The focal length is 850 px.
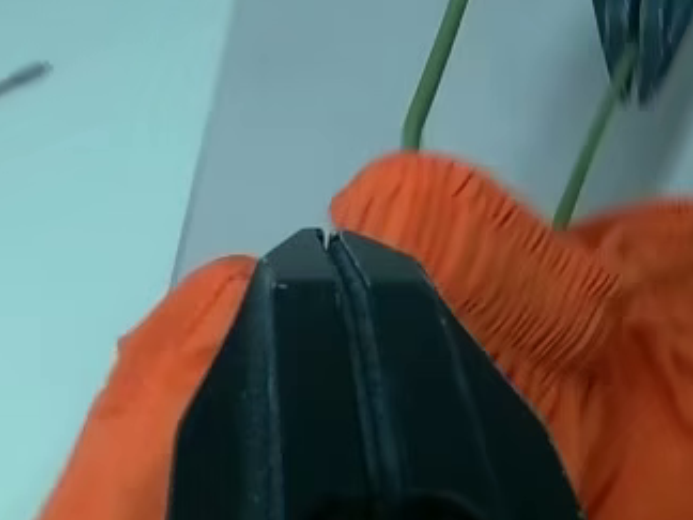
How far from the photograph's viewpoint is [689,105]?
1.323 feet

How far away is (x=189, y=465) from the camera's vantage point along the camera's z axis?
0.07 m

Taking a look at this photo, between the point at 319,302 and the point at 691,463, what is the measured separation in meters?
0.27

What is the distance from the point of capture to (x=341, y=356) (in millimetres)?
70

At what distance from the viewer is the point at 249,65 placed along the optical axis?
22.23 inches

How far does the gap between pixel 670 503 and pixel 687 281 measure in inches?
3.31

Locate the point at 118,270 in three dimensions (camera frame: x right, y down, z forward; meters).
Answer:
(-0.136, 0.006, 0.495)

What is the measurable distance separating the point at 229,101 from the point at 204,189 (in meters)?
0.07

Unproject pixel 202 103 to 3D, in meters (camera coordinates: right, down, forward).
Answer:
(-0.098, -0.106, 0.560)

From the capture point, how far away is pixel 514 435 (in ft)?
0.23

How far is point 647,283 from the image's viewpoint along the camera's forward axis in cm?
33.4

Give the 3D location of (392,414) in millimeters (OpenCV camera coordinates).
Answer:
(3, 12, 66)

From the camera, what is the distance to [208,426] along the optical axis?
0.07m

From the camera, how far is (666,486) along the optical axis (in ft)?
1.00

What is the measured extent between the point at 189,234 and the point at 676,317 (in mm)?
269

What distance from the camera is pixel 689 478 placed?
305 millimetres
